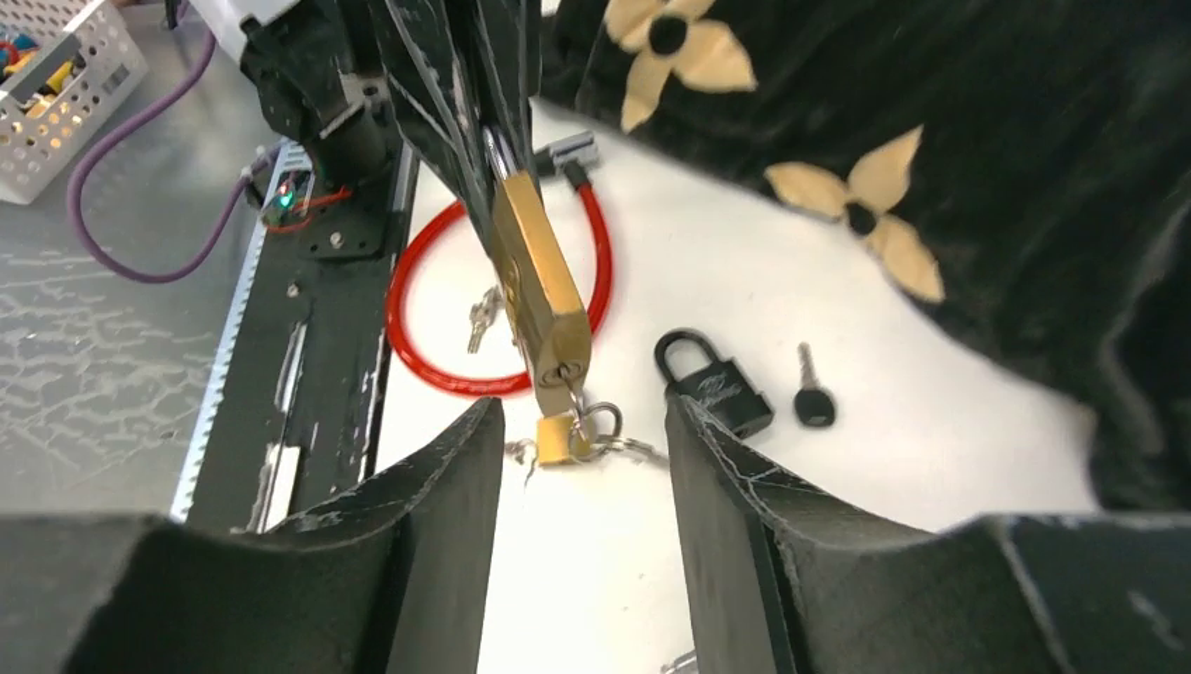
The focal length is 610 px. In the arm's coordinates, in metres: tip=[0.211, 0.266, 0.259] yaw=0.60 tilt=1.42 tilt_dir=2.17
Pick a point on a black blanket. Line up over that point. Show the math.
Black blanket: pixel (969, 127)
Going straight down, the gripper lands at: (602, 578)
Gap right in the picture ≈ 0.218 m
Gap up in the picture ≈ 0.221 m
Picture right, in the arm's axes = (cos(yaw), sin(yaw)) = (cos(0.60), sin(0.60)) = (0.825, 0.565)
Picture up, in the arm's axes = (-sin(yaw), cos(yaw)) = (-0.565, 0.825)
Move = gap right · picture right + gap up · picture up = 0.218 · (0.825, 0.565) + 0.221 · (-0.565, 0.825) = (0.055, 0.305) m
Target = tip + move = (0.211, 0.266) + (0.055, 0.305) = (0.266, 0.571) m
Distance to move = √(0.055² + 0.305²) = 0.310 m
Lined up to begin with (within 0.02 m)? 0.310 ≥ 0.02, so no
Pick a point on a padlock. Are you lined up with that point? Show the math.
Padlock: pixel (721, 389)
Going straight down, the gripper lands at: (602, 578)
Gap right in the picture ≈ 0.078 m
Gap up in the picture ≈ 0.109 m
Picture right, in the arm's axes = (cos(yaw), sin(yaw)) = (cos(0.60), sin(0.60)) = (0.825, 0.565)
Picture up, in the arm's axes = (-sin(yaw), cos(yaw)) = (-0.565, 0.825)
Move = gap right · picture right + gap up · picture up = 0.078 · (0.825, 0.565) + 0.109 · (-0.565, 0.825) = (0.003, 0.134) m
Target = tip + move = (0.211, 0.266) + (0.003, 0.134) = (0.214, 0.400) m
Distance to move = √(0.003² + 0.134²) = 0.134 m
Lined up (within 0.02 m)? 0.134 ≥ 0.02, so no
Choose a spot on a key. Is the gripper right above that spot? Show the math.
Key: pixel (812, 399)
Going straight down, the gripper lands at: (602, 578)
Gap right in the picture ≈ 0.141 m
Gap up in the picture ≈ 0.108 m
Picture right, in the arm's axes = (cos(yaw), sin(yaw)) = (cos(0.60), sin(0.60)) = (0.825, 0.565)
Picture up, in the arm's axes = (-sin(yaw), cos(yaw)) = (-0.565, 0.825)
Move = gap right · picture right + gap up · picture up = 0.141 · (0.825, 0.565) + 0.108 · (-0.565, 0.825) = (0.055, 0.169) m
Target = tip + move = (0.211, 0.266) + (0.055, 0.169) = (0.266, 0.435) m
Distance to move = √(0.055² + 0.169²) = 0.178 m
Lined up (within 0.02 m)? 0.178 ≥ 0.02, so no
